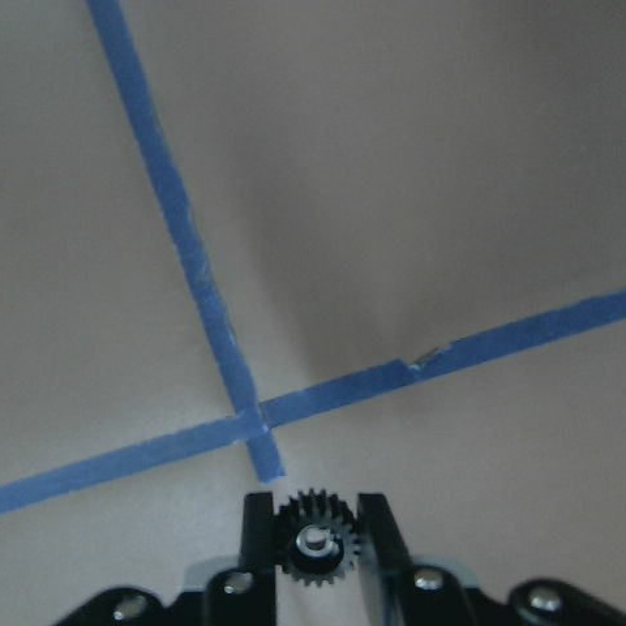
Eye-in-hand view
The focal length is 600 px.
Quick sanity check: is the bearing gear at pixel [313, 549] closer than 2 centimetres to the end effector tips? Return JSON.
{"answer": true}
